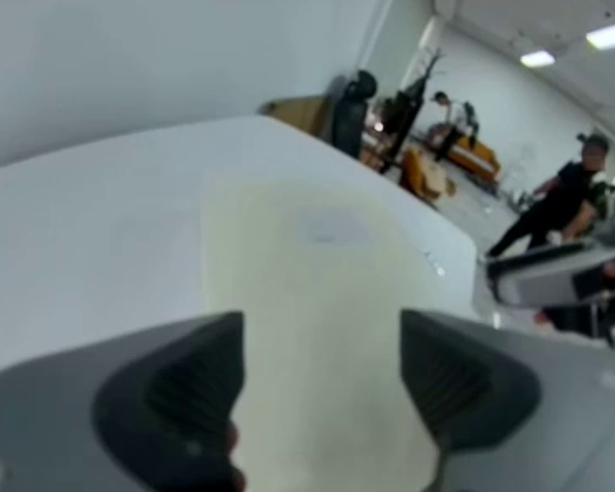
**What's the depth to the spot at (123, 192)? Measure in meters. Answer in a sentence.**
The spot at (123, 192) is at a depth of 0.287 m.

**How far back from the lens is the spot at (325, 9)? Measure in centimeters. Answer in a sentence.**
The spot at (325, 9) sits 67.5 cm from the camera.

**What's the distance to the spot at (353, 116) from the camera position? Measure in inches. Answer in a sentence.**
Measured from the camera, the spot at (353, 116) is 52.9 in away.

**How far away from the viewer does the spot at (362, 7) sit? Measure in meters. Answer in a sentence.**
Looking through the camera, the spot at (362, 7) is about 0.863 m away.

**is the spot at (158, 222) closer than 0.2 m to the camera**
no

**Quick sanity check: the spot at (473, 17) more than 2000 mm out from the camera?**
yes

